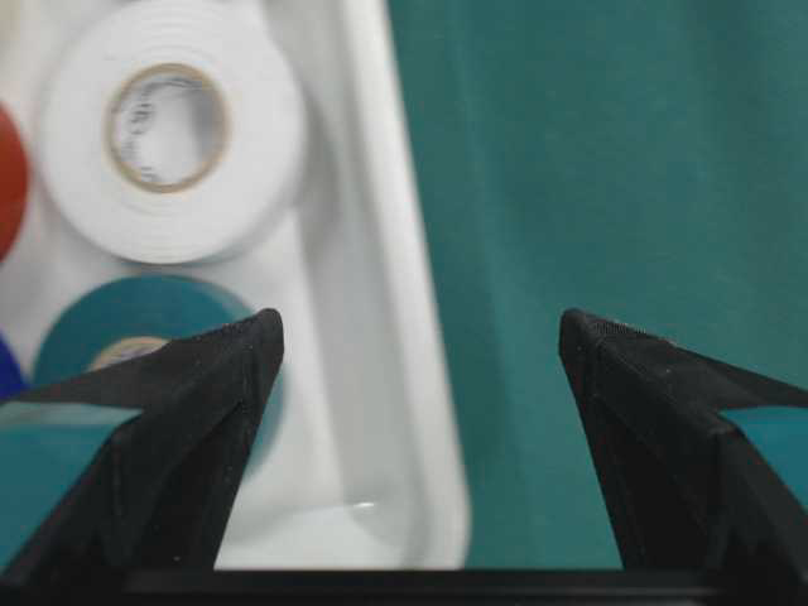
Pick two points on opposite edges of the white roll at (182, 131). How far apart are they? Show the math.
Actual size ~ 7.8 cm
Opposite edges: (42, 131), (304, 131)
Apparent size = 304 - 42 = 262 px
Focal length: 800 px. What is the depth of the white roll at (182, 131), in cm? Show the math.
Distance = focal length * actual size / apparent size = 800 * 7.8 / 262 = 23.8 cm
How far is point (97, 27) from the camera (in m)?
0.230
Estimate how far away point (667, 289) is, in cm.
22.6
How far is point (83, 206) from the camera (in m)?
0.230
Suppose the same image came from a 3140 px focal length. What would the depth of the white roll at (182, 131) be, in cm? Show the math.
Distance = focal length * actual size / apparent size = 3140 * 7.8 / 262 = 93.5 cm
